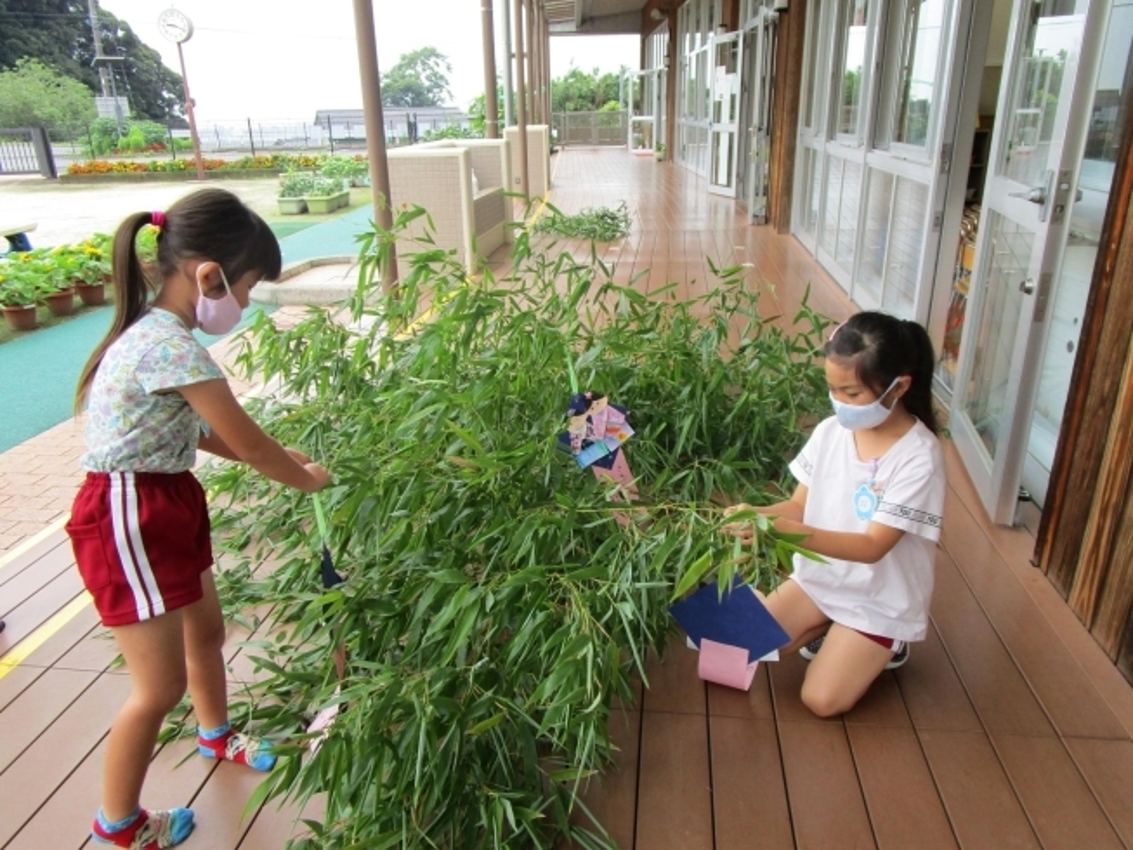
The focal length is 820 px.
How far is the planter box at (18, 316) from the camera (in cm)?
638.3
